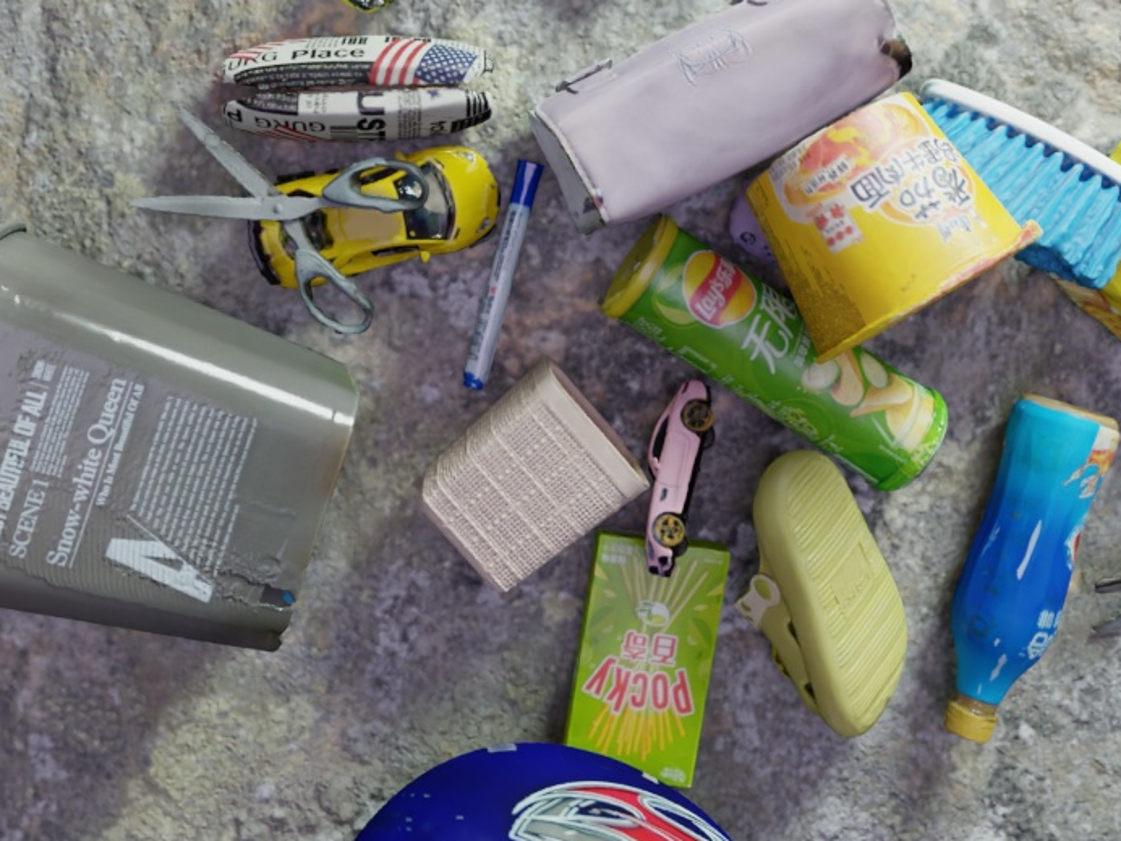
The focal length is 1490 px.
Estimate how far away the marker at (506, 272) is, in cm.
92.3
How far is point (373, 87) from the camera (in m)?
0.847
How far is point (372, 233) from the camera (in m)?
0.884
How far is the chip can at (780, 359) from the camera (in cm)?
90.9
